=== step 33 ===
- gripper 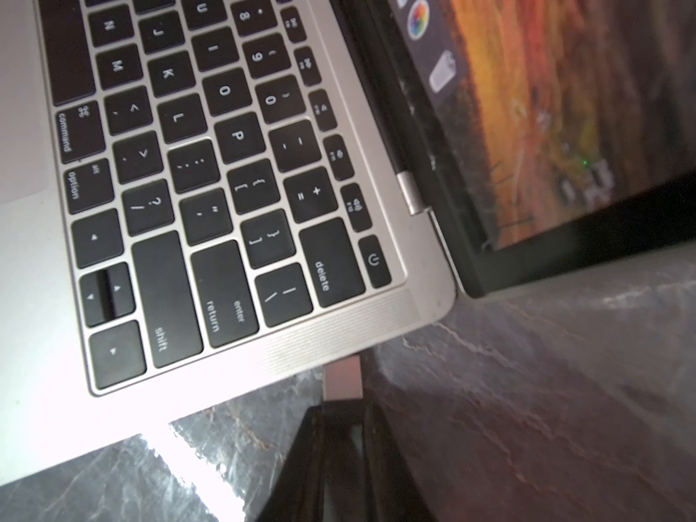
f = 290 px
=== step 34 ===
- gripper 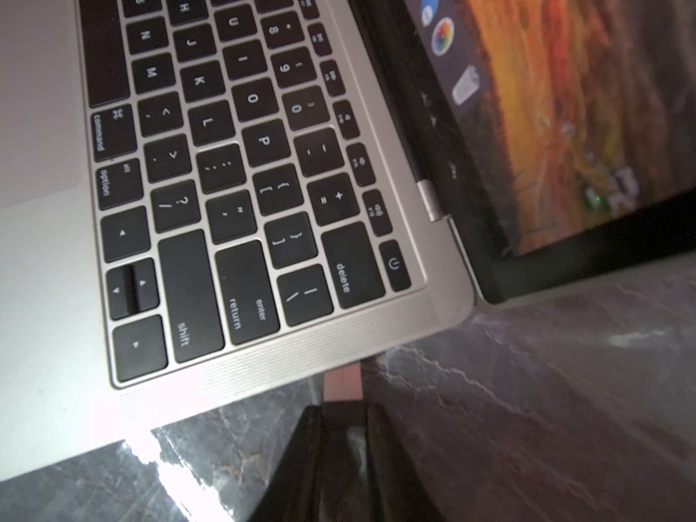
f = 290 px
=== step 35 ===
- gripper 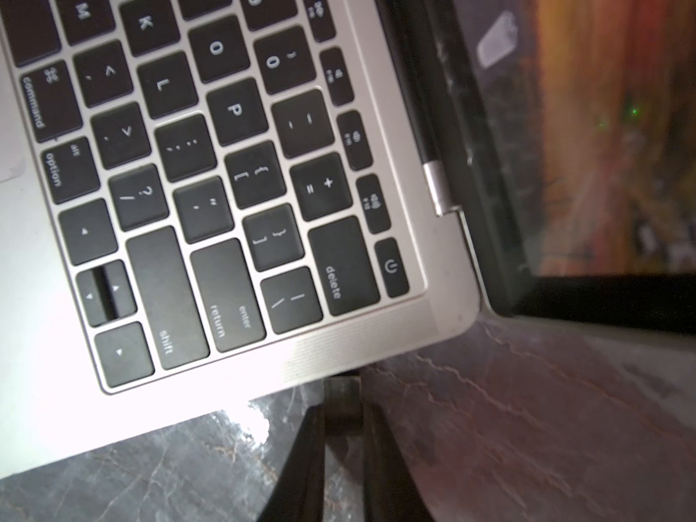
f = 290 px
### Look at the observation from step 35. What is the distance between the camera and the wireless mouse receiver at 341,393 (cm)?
9.4 centimeters

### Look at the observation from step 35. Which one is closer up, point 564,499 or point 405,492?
point 405,492

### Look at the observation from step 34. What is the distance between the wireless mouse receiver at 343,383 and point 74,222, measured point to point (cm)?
10.5 centimeters

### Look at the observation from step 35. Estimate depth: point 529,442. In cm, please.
9.9 centimeters

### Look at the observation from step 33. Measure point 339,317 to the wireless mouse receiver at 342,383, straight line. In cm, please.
1.9 centimeters

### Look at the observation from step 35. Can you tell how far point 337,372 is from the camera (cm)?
9.6 centimeters

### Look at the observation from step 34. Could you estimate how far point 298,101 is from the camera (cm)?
11.0 centimeters

